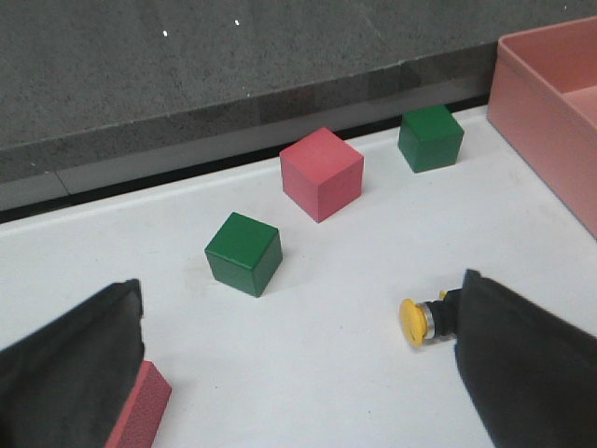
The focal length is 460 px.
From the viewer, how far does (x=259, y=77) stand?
478 mm

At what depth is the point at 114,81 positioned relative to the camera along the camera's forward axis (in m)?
0.485

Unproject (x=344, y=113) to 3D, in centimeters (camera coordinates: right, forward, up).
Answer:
(5.1, 51.5, 10.1)

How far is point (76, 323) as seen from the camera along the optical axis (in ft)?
0.255

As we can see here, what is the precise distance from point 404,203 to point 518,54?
208 mm

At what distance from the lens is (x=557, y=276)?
0.413m

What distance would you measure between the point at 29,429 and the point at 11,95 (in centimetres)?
50.7

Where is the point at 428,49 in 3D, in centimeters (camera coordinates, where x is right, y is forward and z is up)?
(13.8, 49.3, 16.5)

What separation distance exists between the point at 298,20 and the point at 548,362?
1.770 ft

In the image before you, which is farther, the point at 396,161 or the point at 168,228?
the point at 396,161

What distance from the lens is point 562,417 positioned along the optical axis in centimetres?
7.0

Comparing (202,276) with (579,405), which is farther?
(202,276)

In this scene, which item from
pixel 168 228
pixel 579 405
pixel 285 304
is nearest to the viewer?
pixel 579 405

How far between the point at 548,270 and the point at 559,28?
26.4 centimetres

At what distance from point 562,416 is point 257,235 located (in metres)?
0.342

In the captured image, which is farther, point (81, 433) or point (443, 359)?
point (443, 359)

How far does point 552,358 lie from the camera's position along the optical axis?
0.072 meters

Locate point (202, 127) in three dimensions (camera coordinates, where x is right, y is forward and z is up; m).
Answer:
(-0.098, 0.467, 0.077)

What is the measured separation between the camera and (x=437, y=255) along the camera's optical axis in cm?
43.8

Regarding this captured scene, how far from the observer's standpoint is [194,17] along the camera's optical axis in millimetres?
569

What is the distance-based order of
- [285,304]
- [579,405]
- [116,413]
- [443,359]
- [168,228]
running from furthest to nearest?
[168,228] > [285,304] > [443,359] > [116,413] > [579,405]

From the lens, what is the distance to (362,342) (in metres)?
0.387

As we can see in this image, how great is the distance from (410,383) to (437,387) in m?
0.021
